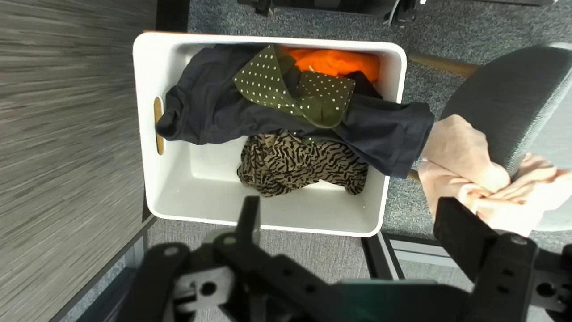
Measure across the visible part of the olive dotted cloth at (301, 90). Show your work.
Real size: about 16.8 cm
Endpoints: (245, 65), (346, 110)
Size in the image = sqrt((346 - 245)^2 + (110 - 65)^2) = 111 px
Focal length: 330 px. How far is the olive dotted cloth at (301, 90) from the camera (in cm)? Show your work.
Depth = focal length * real size / size in the image = 330 * 16.8 / 111 = 49.9 cm
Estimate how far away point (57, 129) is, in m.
0.708
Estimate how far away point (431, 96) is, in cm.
120.1
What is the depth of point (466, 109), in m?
0.693
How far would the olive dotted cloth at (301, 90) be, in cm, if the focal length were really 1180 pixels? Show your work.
Depth = focal length * real size / size in the image = 1180 * 16.8 / 111 = 178.6 cm
